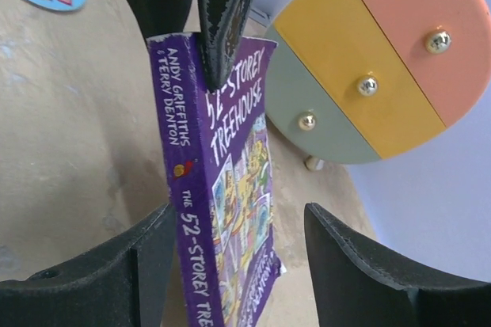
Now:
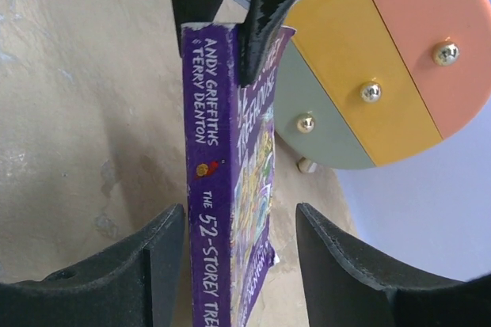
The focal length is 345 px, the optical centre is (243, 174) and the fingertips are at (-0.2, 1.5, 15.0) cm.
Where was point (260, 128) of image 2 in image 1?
[249, 136]
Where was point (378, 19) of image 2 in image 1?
[367, 14]
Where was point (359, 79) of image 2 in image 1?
[354, 74]
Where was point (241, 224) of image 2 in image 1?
[230, 226]
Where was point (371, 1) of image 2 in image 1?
out of view
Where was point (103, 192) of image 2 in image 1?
[109, 194]
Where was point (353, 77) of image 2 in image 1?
[349, 73]
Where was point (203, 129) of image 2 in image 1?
[176, 131]
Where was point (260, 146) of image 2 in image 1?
[250, 154]
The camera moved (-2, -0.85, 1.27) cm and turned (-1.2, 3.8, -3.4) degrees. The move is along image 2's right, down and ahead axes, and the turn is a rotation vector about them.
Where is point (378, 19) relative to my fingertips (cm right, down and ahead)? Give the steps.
Same point in image 1: (367, 14)
Lens distortion: small
Corrected for the turn = (367, 14) rotated by (1.2, -3.8, 3.4) degrees = (352, 16)
Parallax in x = 352 − 378 = -26 px
Pixels from centre = 352 − 243 = 109 px
Depth = (focal length × move right − pixels from centre × move ahead) / parallax = (345 × (-2) − 109 × 1.27) / (-26) = (-690 − 138.43) / (-26) = -828.43 / (-26) = 31.9 cm
Right of the camera ≈ 12.6 cm
Down from the camera ≈ -14.5 cm
Offset = (right, down, depth) − fingertips = (12.6, -14.5, 31.9) − (-0.2, 1.5, 15.0) = (12.8, -16.0, 16.9) cm
Between the fingers? no
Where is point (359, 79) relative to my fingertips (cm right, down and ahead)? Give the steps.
Same point in image 1: (354, 74)
Lens distortion: small
Corrected for the turn = (354, 74) rotated by (1.2, -3.8, 3.4) degrees = (336, 74)
Parallax in x = 336 − 359 = -23 px
Pixels from centre = 336 − 243 = 93 px
Depth = (focal length × move right − pixels from centre × move ahead) / parallax = (345 × (-2) − 93 × 1.27) / (-23) = (-690 − 118.11) / (-23) = -808.11 / (-23) = 35.1 cm
Right of the camera = (x − centre x) × depth / focal length = (359 − 243) × 35.1 / 345 = 11.8 cm
Down from the camera = (y − centre y) × depth / focal length = (79 − 174) × 35.1 / 345 = -9.7 cm
Offset = (right, down, depth) − fingertips = (11.8, -9.7, 35.1) − (-0.2, 1.5, 15.0) = (12.0, -11.2, 20.1) cm
Between the fingers? no
